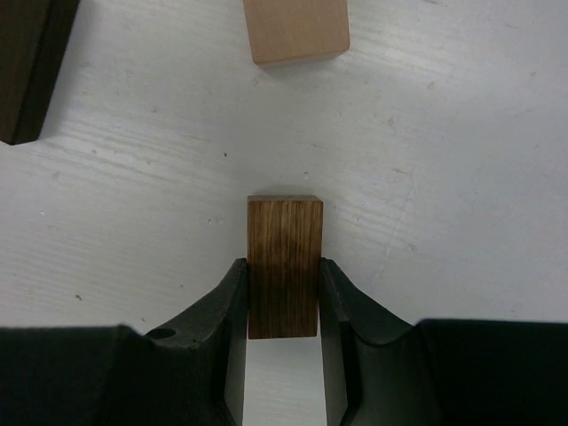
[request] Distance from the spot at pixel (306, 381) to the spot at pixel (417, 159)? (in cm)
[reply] Approximately 12.4 centimeters
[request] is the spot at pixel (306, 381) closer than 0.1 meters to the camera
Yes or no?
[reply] No
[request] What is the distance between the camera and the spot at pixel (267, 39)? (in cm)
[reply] Approximately 10.2 centimeters
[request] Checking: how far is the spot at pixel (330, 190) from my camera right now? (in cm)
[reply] Approximately 14.7 centimeters
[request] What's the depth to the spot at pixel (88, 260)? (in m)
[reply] Approximately 0.157 meters
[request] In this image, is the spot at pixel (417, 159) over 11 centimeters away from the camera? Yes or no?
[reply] Yes
